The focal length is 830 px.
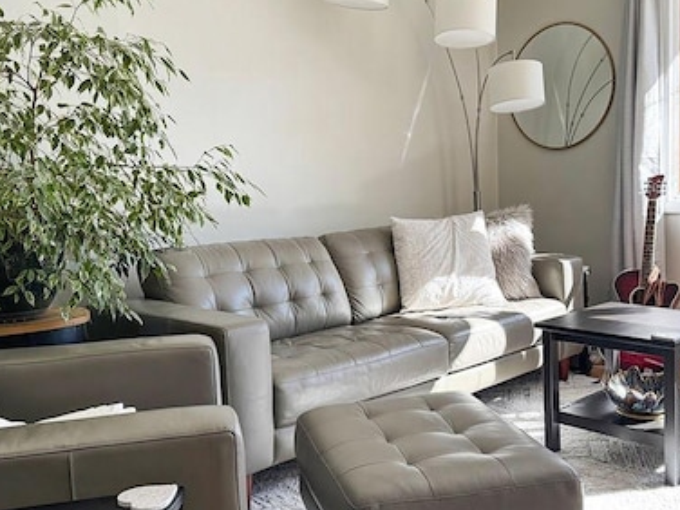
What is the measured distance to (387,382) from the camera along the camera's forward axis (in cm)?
314

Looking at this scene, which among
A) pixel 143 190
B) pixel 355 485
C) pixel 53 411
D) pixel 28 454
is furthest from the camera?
pixel 143 190

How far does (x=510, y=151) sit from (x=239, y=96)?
1.97m

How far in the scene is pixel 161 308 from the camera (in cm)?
305

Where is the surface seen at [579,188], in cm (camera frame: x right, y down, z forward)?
(140, -39, 480)

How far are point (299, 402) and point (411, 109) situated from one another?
2.41 m

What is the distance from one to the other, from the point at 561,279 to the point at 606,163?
93 centimetres

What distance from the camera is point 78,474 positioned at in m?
1.57

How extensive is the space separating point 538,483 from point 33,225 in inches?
63.9

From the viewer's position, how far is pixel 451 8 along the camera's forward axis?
13.2ft

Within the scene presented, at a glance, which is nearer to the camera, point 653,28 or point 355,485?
point 355,485

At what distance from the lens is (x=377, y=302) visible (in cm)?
387

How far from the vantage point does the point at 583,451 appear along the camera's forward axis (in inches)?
125

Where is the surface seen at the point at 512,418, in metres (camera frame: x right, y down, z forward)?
(0.76, 0.72, 3.59)

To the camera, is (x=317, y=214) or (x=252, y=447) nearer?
(x=252, y=447)

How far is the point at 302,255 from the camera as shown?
12.2ft

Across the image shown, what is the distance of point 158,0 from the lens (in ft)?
11.9

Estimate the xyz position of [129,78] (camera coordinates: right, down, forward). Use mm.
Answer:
(-686, -575, 2782)

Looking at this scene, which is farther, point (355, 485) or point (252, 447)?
point (252, 447)

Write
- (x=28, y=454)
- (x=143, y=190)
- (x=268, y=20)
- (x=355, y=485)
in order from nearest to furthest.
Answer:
(x=28, y=454) < (x=355, y=485) < (x=143, y=190) < (x=268, y=20)

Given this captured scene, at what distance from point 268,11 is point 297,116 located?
0.51 m

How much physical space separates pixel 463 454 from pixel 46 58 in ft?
6.00

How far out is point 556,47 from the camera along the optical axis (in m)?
4.84
